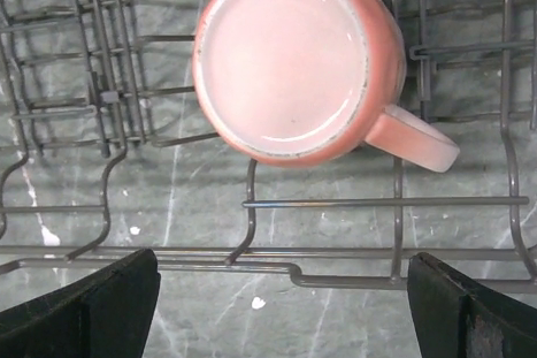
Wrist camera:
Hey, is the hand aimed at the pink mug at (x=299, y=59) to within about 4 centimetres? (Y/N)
Y
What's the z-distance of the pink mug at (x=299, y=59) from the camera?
about 17.2 centimetres
